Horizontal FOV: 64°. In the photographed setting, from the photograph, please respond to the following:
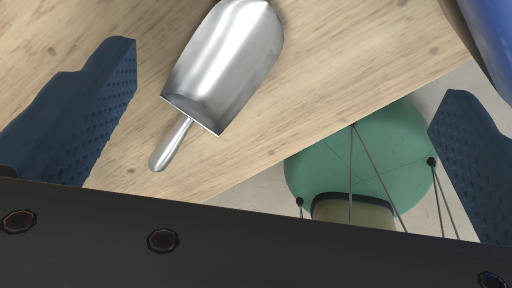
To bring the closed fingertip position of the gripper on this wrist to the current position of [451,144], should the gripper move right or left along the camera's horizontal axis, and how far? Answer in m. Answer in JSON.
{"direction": "right", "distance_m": 0.054}

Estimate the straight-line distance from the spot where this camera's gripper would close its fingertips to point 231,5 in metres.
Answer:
0.245

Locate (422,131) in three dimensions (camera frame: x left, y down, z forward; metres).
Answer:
(-0.529, -0.040, 1.305)

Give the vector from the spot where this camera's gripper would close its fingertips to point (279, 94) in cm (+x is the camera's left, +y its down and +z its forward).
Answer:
(-1.2, -3.1, 27.7)

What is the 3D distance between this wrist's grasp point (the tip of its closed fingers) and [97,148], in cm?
7.0

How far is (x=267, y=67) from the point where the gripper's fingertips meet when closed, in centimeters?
23.4

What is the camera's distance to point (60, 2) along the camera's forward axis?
380mm

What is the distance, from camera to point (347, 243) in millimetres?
65

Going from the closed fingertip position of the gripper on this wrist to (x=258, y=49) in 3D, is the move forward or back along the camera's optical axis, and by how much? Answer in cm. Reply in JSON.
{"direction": "forward", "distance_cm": 23.6}

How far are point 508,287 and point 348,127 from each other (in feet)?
4.074

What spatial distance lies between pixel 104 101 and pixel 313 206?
1.362m

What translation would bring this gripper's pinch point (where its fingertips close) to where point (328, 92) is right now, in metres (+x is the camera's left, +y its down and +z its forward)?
(-0.062, -0.033, 0.273)

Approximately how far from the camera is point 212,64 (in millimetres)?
406

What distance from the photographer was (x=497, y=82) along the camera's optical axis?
0.853 ft

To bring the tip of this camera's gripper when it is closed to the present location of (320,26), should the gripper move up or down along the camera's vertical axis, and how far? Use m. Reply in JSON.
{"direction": "up", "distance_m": 0.089}

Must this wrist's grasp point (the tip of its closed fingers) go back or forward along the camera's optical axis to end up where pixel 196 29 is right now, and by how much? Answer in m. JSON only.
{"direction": "forward", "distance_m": 0.239}

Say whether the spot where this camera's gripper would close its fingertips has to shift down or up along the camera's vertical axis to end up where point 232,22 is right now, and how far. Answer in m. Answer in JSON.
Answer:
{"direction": "up", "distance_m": 0.092}

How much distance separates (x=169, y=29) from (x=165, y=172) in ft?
0.601

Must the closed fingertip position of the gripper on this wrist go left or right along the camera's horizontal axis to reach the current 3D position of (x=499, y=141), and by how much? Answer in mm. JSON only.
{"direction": "right", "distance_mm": 59}

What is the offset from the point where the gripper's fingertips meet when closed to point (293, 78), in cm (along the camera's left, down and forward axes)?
(-2.6, -4.6, 26.5)
